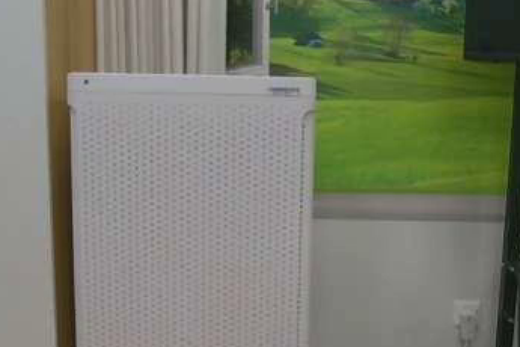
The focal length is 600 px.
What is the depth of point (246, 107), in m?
1.333
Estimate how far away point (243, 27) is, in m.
1.804
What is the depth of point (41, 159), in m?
1.380
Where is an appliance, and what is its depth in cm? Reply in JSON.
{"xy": [192, 251], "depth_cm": 138.5}
